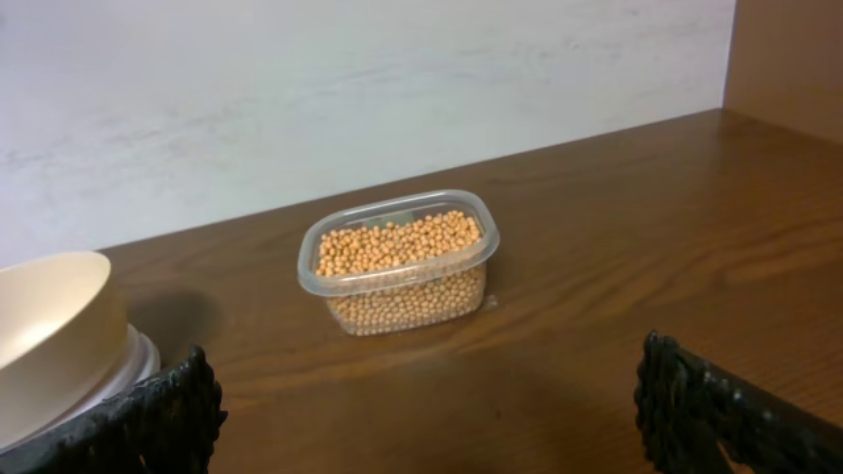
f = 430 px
**How far do I shift left or right to line up with the white bowl at x=45, y=353? No need to be exact.**
left 22cm

**how far is the white bowl at x=45, y=353 in front of gripper along the direction its pointing
No need to be exact.**
~13cm

